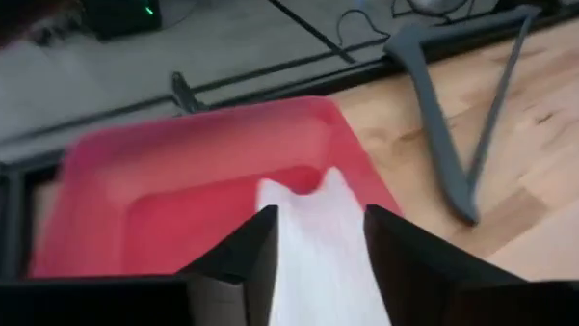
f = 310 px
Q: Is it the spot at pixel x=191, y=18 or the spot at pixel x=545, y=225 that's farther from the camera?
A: The spot at pixel x=191, y=18.
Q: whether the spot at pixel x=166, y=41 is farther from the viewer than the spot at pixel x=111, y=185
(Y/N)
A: Y.
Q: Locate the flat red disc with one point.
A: I can't answer that: there isn't a flat red disc in the photo.
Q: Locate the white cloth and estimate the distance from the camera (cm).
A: x=315, y=277, 21.4cm
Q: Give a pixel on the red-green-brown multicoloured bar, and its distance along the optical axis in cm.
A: I don't see any red-green-brown multicoloured bar in this image.
